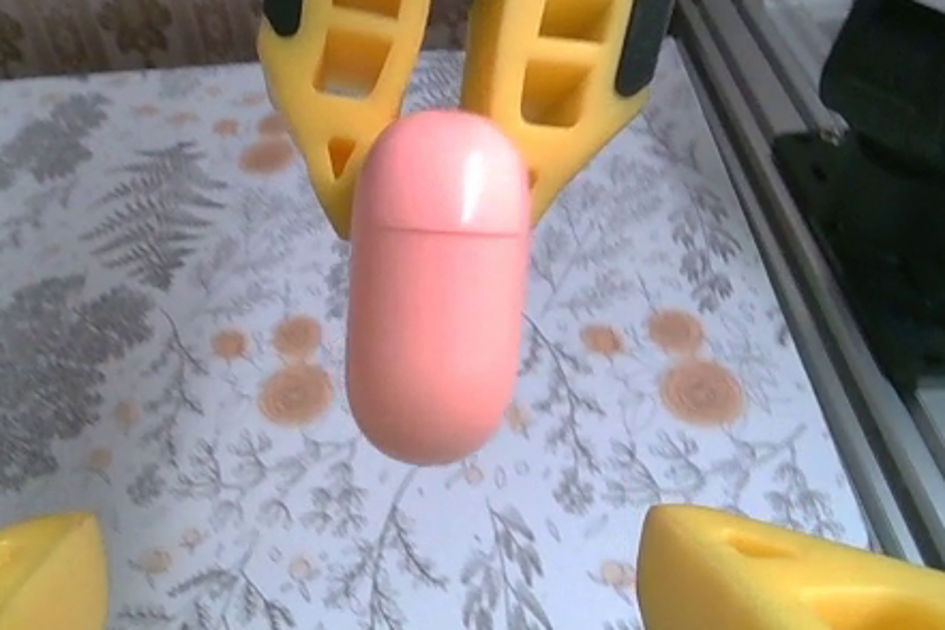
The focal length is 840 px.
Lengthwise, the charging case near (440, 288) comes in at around 4.2 cm.
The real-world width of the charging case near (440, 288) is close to 2.0 cm.
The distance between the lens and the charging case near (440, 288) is 9.3 cm.
